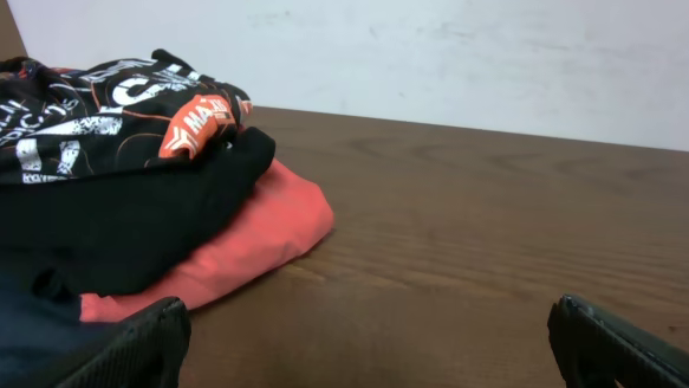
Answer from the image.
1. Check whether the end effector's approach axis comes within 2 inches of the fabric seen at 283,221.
nope
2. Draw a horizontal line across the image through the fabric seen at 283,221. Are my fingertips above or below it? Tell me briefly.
In the image, the fingertips are below the fabric seen at 283,221.
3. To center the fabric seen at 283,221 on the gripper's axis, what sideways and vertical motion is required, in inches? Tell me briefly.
Move 2.8 inches to the left and 3.7 inches down.
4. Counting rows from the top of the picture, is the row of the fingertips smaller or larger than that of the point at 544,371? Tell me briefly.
The row number is smaller for the fingertips.
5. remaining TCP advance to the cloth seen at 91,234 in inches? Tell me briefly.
About 4.1 inches along the axis.
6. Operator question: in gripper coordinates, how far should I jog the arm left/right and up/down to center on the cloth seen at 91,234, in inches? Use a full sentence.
Move the gripper 6.1 inches to the left and 1.9 inches down.
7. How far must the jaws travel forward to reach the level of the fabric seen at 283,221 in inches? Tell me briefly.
7.6 inches or so.
